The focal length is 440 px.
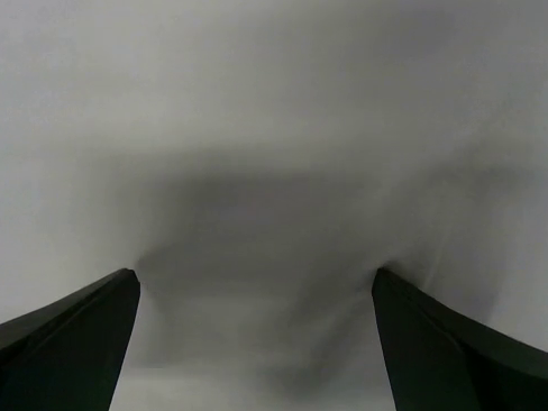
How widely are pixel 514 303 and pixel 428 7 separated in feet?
0.33

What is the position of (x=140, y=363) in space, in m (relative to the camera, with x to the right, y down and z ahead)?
(-0.054, 0.063, 0.173)

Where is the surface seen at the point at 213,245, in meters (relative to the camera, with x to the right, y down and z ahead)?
(-0.020, 0.013, 0.146)

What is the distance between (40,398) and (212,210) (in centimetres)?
7.2

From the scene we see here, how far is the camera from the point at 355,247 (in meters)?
0.14

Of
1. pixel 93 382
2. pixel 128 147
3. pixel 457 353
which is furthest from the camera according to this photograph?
pixel 128 147

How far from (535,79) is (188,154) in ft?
0.32

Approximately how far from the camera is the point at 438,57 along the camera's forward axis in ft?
0.38

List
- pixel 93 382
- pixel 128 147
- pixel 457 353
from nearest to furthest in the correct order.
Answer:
pixel 457 353, pixel 93 382, pixel 128 147

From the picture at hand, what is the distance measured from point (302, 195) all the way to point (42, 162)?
8.3cm

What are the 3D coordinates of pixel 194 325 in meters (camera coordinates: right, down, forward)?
(-0.030, 0.045, 0.162)

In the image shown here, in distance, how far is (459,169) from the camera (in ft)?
0.42

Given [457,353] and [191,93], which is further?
[191,93]

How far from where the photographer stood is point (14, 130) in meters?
0.14

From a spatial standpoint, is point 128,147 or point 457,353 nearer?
point 457,353

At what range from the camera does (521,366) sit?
69 mm

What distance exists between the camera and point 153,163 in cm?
13.6

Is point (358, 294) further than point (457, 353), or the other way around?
point (358, 294)

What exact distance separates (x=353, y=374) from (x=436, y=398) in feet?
0.25

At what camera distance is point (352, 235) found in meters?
0.14

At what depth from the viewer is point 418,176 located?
0.13 metres

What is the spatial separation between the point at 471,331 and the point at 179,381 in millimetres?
125

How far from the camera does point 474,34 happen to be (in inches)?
4.46
